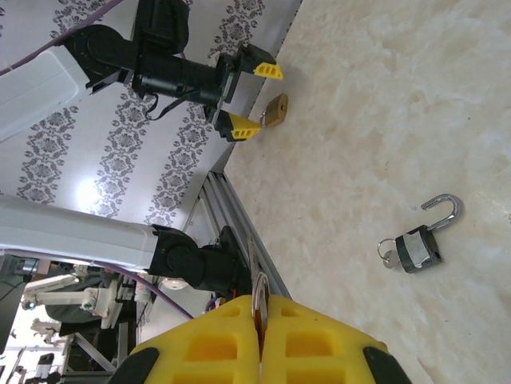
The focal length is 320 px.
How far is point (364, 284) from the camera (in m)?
0.300
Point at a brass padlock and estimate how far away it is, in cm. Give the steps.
Location: (274, 115)
Edges: (270, 127), (278, 95)
Apparent size = √((278 - 270)² + (127 - 95)²) = 33 px
True size ≈ 5.5 cm
Distance = focal length × true size / apparent size = 320 × 5.5 / 33 = 53.3 cm
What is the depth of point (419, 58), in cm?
31.1
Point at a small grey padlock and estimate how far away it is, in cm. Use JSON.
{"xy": [417, 248], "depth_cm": 25.0}
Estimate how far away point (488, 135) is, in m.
0.237
